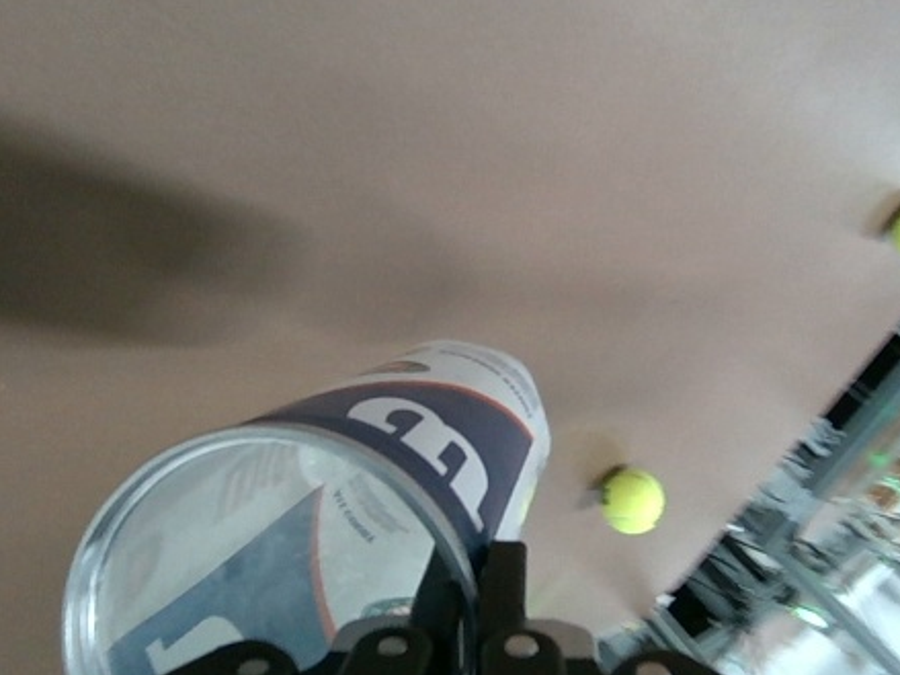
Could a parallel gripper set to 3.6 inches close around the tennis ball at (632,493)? yes
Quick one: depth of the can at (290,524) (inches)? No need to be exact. approximately 8 inches
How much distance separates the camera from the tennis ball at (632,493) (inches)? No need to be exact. approximately 33 inches
